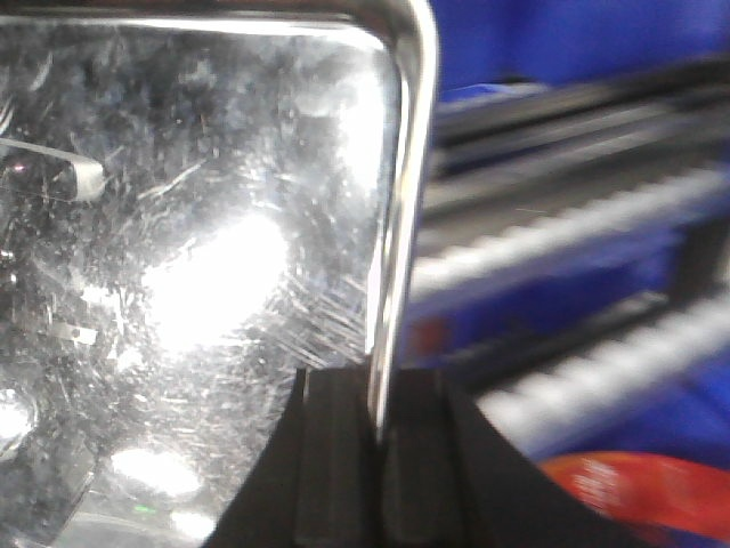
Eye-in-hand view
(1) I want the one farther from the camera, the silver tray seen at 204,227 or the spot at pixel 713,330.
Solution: spot at pixel 713,330
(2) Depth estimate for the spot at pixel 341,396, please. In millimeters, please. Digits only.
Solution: 100
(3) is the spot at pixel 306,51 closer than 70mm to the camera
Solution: no
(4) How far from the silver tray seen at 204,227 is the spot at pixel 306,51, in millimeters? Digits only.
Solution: 54
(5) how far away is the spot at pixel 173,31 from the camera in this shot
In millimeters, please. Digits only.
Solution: 152
